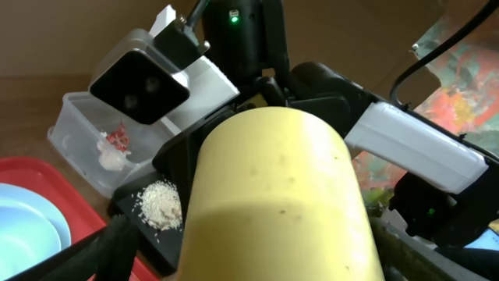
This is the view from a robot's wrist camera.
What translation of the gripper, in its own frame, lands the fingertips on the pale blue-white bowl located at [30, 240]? 11.5 in to the left, then 7.6 in down, then 6.6 in forward
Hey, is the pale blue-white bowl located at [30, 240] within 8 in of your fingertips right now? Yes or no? no
